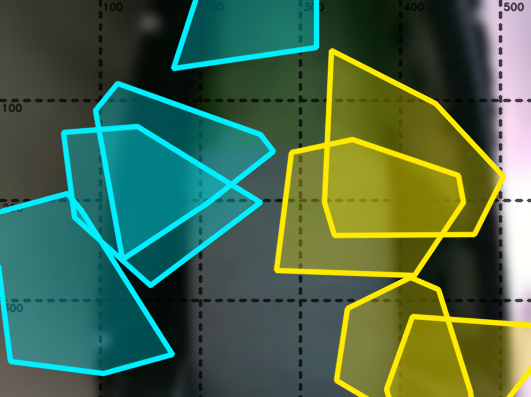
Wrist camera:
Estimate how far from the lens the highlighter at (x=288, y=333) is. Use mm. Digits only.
82

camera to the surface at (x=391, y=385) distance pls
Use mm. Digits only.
84

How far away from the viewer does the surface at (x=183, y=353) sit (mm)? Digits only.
87

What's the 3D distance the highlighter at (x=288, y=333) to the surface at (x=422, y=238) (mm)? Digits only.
21

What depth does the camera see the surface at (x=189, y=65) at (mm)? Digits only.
88

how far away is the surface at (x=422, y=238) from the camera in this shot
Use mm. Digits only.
92

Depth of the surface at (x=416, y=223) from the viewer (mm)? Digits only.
93

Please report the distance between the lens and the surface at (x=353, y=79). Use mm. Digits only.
91

